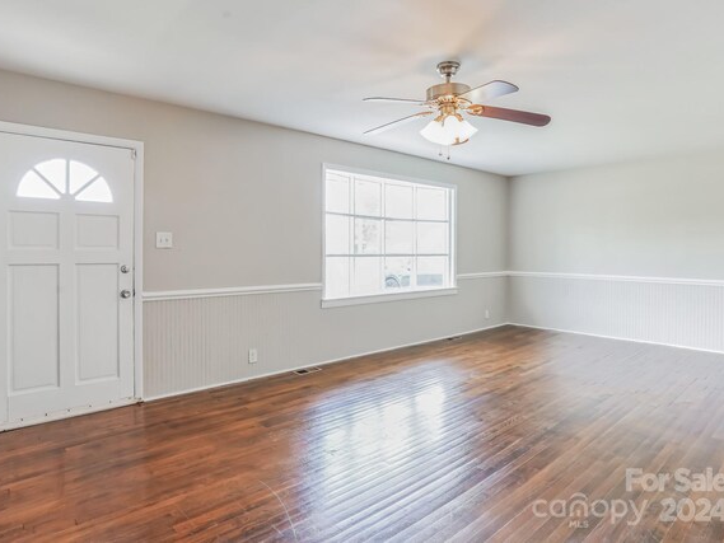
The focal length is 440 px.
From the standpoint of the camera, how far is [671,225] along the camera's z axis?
217 inches

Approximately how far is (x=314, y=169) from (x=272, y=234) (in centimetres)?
84

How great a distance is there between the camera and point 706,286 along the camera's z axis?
17.4ft

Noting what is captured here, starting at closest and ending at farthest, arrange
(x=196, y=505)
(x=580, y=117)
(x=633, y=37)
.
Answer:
1. (x=196, y=505)
2. (x=633, y=37)
3. (x=580, y=117)

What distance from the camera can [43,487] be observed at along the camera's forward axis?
7.11 feet

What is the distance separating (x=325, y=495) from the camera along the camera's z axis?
84.5 inches

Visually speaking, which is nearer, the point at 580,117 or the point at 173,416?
the point at 173,416

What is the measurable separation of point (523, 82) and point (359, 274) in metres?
2.68

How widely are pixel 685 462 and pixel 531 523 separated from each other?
1239 millimetres

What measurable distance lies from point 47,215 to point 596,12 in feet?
11.4

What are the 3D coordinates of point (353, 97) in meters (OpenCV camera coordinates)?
(-0.07, -1.33, 3.35)

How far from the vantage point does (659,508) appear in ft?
6.87

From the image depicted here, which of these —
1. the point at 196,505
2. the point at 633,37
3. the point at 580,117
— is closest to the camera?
the point at 196,505

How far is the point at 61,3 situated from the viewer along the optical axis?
6.66 feet

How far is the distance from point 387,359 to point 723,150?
449cm

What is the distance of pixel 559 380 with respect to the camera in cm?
408

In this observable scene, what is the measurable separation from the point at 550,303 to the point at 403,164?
3.19 m

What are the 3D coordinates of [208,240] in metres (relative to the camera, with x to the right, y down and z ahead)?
(-1.32, -0.26, 3.71)

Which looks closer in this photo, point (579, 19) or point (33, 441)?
point (579, 19)

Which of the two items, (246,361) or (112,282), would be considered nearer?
(112,282)

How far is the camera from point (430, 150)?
5209mm

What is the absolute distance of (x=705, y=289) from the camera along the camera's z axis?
17.4 feet

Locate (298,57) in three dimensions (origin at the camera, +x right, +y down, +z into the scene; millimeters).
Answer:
(-388, -1298, 2650)
